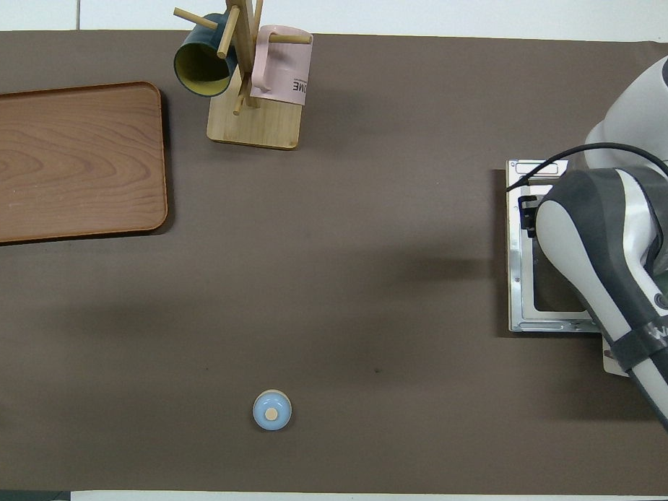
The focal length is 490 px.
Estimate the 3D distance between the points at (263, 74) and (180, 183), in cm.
27.8
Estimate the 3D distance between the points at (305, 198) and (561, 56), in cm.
52.8
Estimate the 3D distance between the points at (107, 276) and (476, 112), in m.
0.711
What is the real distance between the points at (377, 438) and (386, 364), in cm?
12.3
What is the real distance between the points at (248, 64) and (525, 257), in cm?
54.0
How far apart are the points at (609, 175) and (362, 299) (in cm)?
47.4
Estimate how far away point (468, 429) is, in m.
0.834
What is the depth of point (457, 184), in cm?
87.2
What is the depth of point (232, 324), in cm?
84.1
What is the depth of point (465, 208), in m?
0.859
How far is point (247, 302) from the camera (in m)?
0.846
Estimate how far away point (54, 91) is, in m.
0.875
